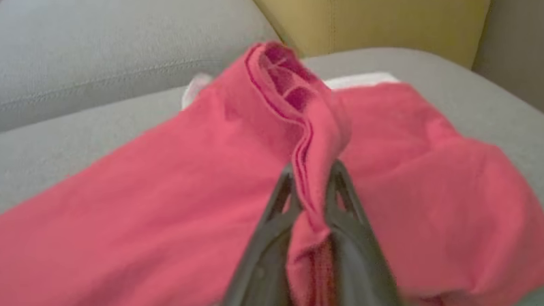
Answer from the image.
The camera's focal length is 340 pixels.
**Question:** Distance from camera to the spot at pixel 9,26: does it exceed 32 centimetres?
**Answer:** yes

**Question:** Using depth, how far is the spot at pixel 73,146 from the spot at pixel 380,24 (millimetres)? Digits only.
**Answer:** 403

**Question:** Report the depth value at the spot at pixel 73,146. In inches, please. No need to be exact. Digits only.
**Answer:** 11

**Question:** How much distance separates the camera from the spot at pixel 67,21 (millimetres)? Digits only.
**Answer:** 546

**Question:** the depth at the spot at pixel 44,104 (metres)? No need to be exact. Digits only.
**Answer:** 0.45

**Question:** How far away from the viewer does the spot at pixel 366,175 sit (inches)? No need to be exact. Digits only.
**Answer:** 6

